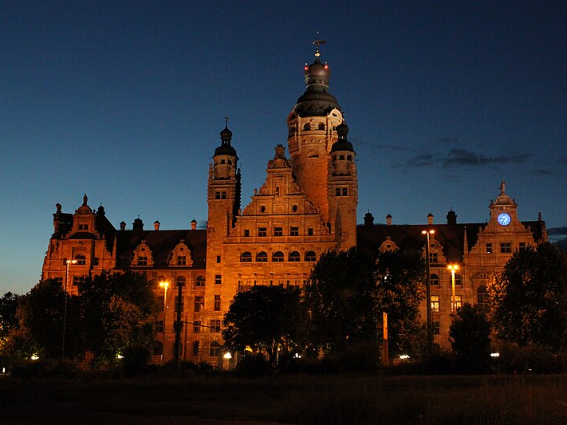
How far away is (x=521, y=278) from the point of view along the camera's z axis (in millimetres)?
72890

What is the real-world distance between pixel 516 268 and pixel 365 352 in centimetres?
2972

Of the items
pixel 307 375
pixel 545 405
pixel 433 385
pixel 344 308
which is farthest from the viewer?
pixel 344 308

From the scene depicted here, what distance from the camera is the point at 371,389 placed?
82.8ft

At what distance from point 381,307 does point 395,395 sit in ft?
151

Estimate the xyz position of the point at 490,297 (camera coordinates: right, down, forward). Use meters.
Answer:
(20.16, 8.25, 75.16)

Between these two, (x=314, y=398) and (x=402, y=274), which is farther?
(x=402, y=274)

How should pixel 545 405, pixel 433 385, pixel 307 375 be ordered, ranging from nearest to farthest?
pixel 545 405 → pixel 433 385 → pixel 307 375

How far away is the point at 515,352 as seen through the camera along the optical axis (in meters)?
50.0

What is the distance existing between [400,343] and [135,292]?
27.4 meters

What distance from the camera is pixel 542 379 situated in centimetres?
3416

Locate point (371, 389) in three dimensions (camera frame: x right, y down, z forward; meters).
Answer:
(2.87, 5.79, 25.23)

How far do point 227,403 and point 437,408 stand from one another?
11.2 metres

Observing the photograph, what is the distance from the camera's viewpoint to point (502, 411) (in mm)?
20440

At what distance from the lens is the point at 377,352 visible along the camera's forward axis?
166ft

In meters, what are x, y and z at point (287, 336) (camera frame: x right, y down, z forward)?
(0.36, 11.20, 69.44)

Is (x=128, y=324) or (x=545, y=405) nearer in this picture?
(x=545, y=405)

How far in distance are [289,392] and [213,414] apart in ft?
21.6

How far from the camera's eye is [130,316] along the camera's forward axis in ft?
252

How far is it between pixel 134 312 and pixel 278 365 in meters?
30.0

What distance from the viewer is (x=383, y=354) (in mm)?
59254

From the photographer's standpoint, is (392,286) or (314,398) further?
(392,286)

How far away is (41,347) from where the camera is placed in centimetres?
7807
